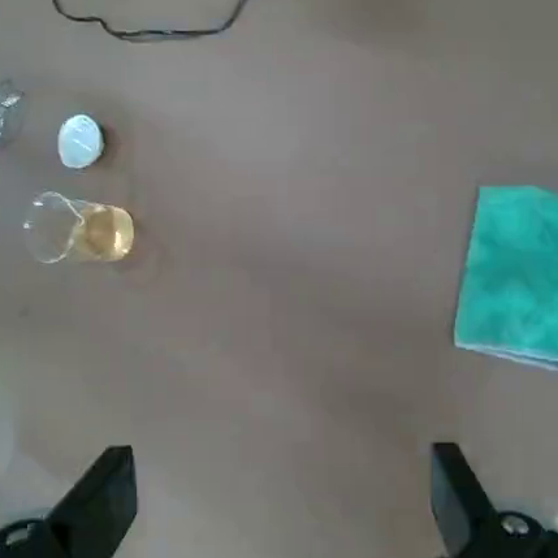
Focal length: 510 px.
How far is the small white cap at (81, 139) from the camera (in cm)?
64.5
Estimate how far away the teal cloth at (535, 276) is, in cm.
43.5
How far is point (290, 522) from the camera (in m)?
0.535
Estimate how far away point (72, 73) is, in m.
0.676
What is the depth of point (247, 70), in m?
0.567
